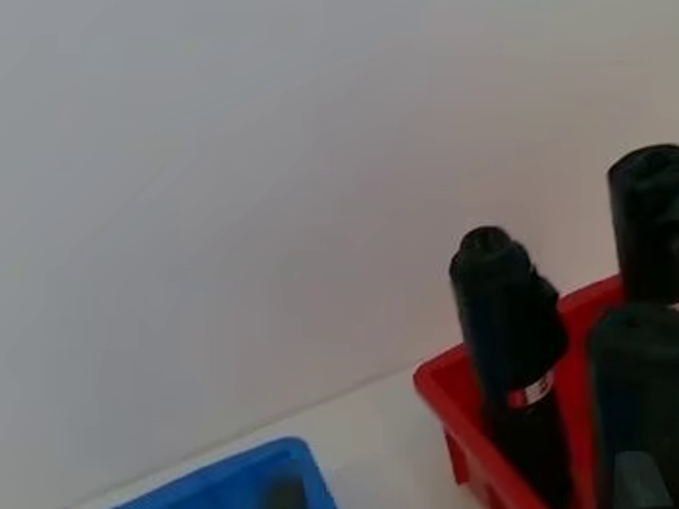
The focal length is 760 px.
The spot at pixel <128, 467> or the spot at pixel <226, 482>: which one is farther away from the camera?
The spot at pixel <128, 467>
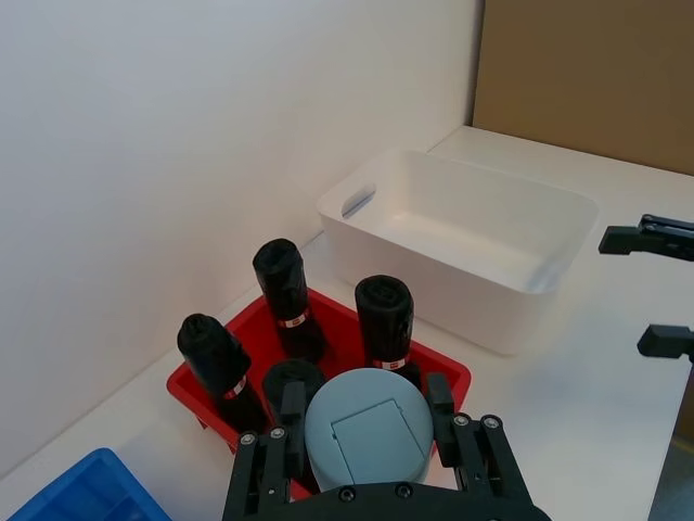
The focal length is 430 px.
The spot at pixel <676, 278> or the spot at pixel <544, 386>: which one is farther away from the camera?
The spot at pixel <676, 278>
